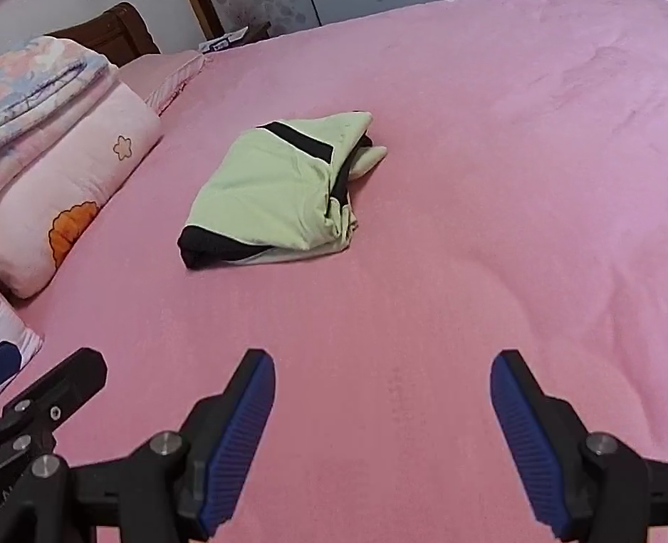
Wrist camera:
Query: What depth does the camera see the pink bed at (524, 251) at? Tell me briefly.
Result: From the lens, the pink bed at (524, 251) is about 45.6 cm away.
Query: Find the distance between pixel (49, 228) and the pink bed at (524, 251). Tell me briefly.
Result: A string stretched from pixel (49, 228) to the pink bed at (524, 251) would measure 91.4 cm.
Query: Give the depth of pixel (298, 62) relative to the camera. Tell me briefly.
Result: In camera coordinates, pixel (298, 62) has a depth of 121.0 cm.
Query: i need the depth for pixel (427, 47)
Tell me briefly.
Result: The range from the camera to pixel (427, 47) is 98.5 cm.
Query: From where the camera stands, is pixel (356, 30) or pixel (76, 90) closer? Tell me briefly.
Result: Of pixel (356, 30) and pixel (76, 90), the shallower in depth is pixel (76, 90).
